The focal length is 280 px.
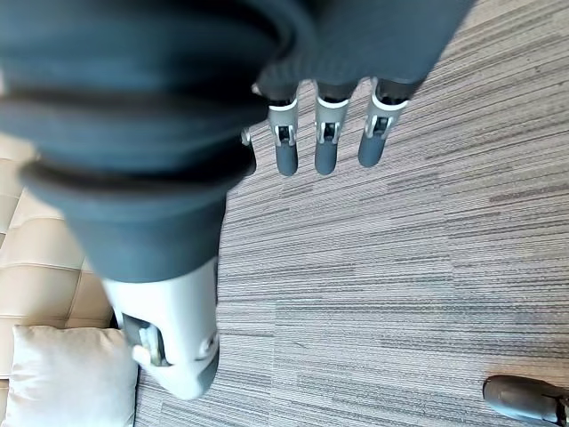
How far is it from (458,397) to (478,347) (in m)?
0.100

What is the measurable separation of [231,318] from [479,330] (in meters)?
0.625

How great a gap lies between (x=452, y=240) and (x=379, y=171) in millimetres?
241

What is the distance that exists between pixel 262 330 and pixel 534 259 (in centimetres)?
62.7

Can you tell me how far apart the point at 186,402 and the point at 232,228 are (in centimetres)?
56.7

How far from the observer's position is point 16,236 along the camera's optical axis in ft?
3.815

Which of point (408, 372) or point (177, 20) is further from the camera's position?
point (408, 372)

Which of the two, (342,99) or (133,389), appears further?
(133,389)

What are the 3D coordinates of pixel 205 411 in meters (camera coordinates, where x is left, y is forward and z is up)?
(0.200, 0.833, -0.543)

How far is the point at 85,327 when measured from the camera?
1032 mm

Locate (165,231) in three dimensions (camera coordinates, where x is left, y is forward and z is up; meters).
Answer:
(0.021, 0.054, -0.001)

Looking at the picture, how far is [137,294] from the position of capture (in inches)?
2.41

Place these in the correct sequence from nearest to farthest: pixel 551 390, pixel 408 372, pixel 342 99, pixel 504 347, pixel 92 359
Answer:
pixel 342 99, pixel 551 390, pixel 504 347, pixel 408 372, pixel 92 359

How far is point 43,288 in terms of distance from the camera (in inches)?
40.00

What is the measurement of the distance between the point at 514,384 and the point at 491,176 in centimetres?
39.0

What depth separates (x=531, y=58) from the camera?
59.5 cm

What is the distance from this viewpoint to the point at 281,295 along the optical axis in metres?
0.795

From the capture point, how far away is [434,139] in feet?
2.184

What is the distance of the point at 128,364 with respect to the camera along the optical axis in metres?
1.021

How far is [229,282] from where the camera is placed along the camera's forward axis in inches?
36.06

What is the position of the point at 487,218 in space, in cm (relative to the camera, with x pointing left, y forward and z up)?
(-43.0, 56.9, 1.8)

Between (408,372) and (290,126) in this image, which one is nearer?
(290,126)

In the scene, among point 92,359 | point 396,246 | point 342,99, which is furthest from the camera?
point 92,359
